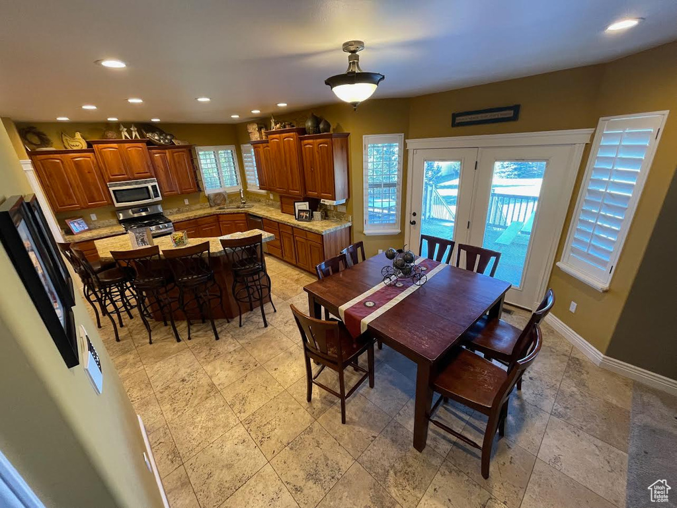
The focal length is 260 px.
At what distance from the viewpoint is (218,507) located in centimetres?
165

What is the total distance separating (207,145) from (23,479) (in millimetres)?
6335

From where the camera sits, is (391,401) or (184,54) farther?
(391,401)

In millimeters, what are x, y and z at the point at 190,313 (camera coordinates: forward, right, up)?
(3375, -1901, -758)

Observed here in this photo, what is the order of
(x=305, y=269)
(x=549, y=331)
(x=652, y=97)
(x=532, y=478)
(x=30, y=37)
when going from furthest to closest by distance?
(x=305, y=269) → (x=549, y=331) → (x=652, y=97) → (x=532, y=478) → (x=30, y=37)

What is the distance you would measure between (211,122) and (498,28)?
5.60 m

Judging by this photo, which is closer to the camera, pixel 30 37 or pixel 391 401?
pixel 30 37

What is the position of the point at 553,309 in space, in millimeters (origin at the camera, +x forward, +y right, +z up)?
(3092, 2517, -655)

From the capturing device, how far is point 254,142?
199 inches

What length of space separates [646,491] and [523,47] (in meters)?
2.99

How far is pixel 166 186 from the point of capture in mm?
5219

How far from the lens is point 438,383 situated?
177 centimetres

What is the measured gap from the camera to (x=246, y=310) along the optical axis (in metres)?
3.58

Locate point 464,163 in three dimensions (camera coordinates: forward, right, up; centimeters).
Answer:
(338, 161, 116)

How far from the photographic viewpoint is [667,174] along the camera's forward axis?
6.40ft

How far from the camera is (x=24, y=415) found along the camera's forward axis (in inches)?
23.4

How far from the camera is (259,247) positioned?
323 cm

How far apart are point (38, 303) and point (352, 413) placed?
2090 mm

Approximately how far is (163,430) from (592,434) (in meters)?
3.25

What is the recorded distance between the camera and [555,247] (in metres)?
2.95

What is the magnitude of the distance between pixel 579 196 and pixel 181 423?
166 inches

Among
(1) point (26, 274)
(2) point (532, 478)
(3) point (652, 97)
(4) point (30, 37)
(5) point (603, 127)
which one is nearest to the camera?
(1) point (26, 274)

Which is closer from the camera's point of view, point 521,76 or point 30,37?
point 30,37
